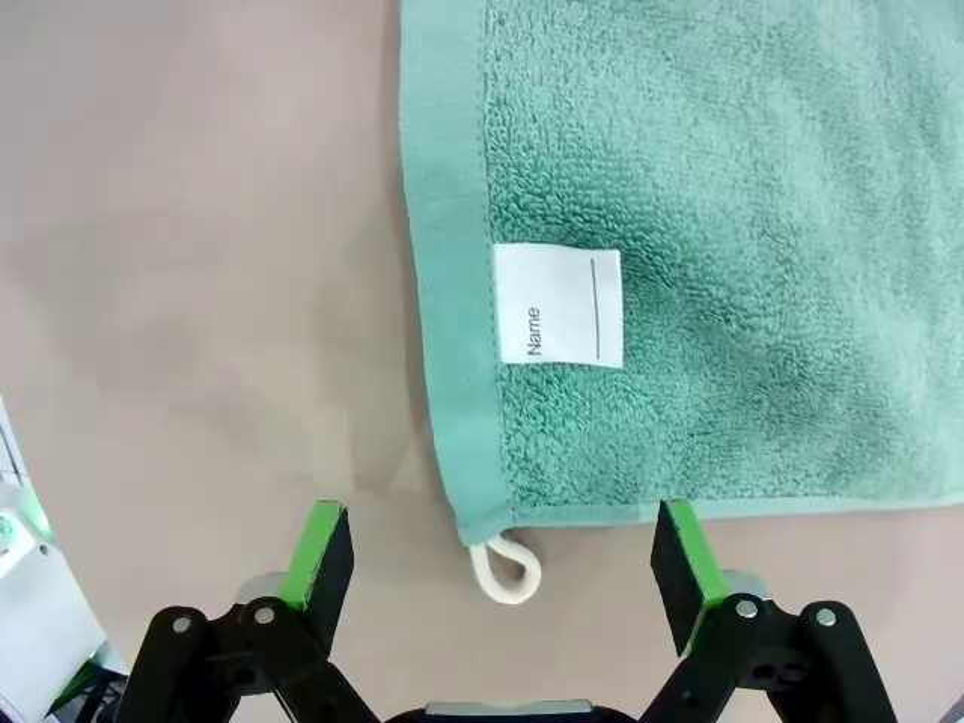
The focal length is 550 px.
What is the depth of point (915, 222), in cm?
12.2
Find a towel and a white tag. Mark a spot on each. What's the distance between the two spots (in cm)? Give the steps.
Towel: at (737, 196), depth ≈ 12.3 cm
White tag: at (558, 302), depth ≈ 13.3 cm
Difference across the image ≈ 5.3 cm
Depth difference = 13.3 - 12.3 = 1.0 cm
Total distance = √(difference across the image² + depth difference²) = √(5.3² + 1.0²) = 5.4 cm
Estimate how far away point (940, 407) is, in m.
0.146
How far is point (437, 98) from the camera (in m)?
0.114
